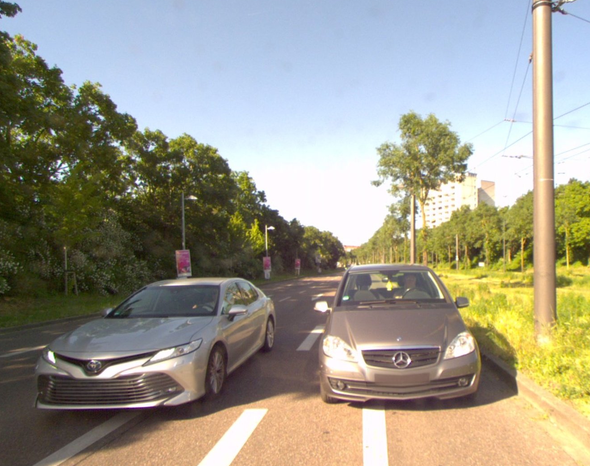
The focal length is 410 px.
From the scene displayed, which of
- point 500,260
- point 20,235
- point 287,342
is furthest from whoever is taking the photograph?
point 500,260

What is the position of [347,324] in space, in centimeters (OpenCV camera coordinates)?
(63, 106, 459)

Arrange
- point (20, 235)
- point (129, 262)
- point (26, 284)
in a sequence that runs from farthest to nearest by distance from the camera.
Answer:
point (129, 262), point (20, 235), point (26, 284)

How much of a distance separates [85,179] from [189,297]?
63.3 feet

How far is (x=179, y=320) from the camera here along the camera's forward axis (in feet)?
22.5

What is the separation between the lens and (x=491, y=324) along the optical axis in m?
8.13

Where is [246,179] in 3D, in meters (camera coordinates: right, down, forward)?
(-5.95, -7.18, 58.60)

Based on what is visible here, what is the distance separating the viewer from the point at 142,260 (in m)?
28.9

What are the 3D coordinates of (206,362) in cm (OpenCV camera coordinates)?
(-96, 146, 466)

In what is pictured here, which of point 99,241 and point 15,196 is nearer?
point 15,196

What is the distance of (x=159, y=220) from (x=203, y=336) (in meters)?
28.3

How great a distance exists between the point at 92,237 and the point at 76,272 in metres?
2.09

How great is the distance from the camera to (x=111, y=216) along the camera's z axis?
25.0 m

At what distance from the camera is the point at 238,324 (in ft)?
18.6

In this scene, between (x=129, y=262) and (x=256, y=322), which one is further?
(x=129, y=262)

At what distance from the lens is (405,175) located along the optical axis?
17.4 meters

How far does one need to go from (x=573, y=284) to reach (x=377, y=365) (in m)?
21.8

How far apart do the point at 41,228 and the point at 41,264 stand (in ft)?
6.87

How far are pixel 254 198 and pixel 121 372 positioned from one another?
53.4 meters

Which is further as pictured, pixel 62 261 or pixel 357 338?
pixel 62 261

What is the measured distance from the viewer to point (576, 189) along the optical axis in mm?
46890

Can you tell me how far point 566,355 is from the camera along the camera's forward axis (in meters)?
5.11

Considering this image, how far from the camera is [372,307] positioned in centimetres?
584
